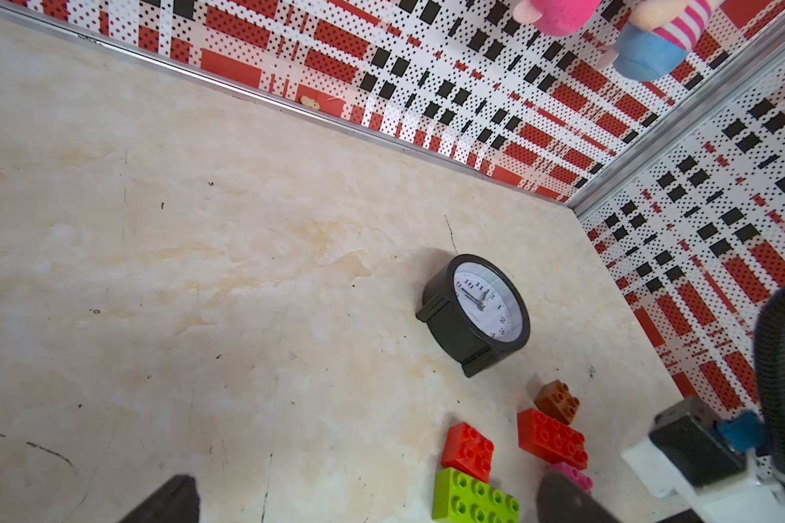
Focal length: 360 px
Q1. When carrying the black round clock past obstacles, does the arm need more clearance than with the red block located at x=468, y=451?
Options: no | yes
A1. yes

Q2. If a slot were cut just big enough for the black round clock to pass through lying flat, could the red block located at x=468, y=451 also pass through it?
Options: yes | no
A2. yes

